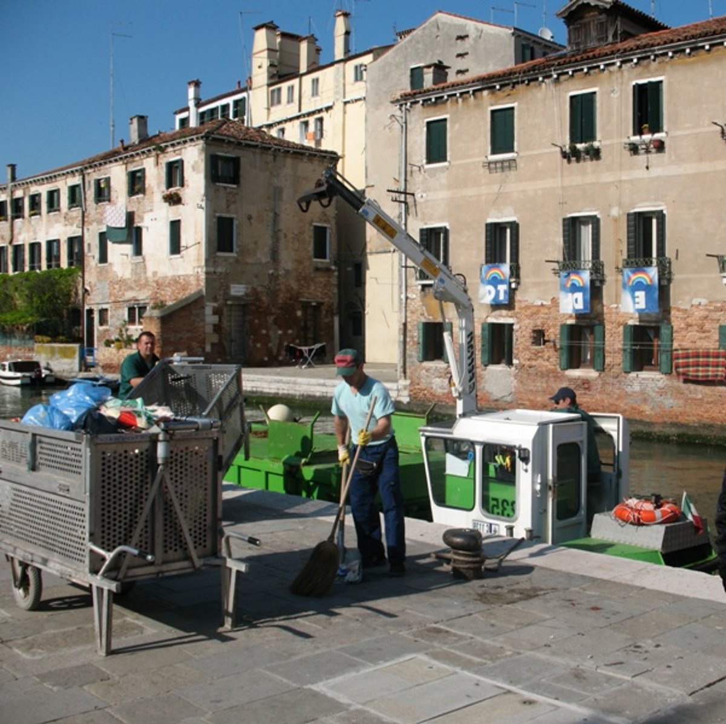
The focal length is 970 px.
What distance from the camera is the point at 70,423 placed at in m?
6.17

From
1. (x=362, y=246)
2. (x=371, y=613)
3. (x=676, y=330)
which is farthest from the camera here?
(x=362, y=246)

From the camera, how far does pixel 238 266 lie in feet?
128

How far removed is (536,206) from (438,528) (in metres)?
19.7

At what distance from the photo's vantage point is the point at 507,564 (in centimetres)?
763

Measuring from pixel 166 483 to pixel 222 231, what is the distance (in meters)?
33.7

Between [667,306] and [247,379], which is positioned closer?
[667,306]

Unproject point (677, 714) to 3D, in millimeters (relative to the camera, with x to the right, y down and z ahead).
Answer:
(1494, 1678, 4629)

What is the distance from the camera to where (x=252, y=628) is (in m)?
5.97

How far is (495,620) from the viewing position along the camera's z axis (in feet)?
20.2

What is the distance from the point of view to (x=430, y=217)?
2995cm

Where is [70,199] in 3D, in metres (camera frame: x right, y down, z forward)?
(-14.01, -7.78, 46.62)

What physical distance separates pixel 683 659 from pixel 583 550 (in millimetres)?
3541

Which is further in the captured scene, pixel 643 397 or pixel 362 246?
pixel 362 246

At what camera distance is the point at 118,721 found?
14.9 ft

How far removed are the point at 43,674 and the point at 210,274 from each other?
33683 millimetres

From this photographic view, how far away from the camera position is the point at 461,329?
14.2m

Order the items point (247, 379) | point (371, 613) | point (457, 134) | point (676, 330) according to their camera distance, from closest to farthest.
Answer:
point (371, 613)
point (676, 330)
point (457, 134)
point (247, 379)

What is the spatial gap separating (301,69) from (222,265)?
15.4 metres

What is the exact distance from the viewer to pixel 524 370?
27672mm

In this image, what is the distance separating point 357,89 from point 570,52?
60.6 ft

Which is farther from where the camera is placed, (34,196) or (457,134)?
(34,196)

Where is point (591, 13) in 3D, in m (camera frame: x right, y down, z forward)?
(6.56, -10.02, 27.98)
